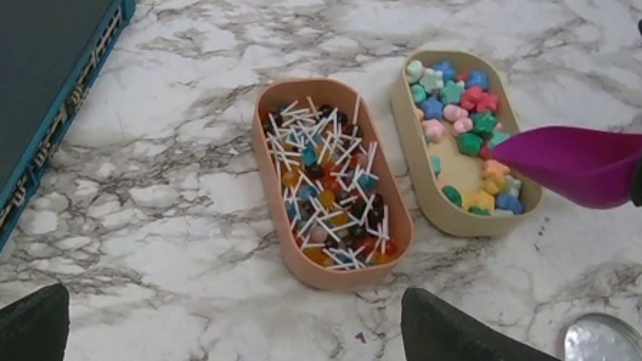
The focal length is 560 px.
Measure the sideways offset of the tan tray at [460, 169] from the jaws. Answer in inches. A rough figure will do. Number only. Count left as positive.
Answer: -8
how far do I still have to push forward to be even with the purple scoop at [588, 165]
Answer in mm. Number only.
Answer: 195
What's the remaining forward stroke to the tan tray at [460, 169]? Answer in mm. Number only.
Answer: 300
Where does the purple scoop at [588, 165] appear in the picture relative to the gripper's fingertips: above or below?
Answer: Above
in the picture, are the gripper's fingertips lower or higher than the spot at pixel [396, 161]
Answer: Lower
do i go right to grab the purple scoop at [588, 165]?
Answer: Yes
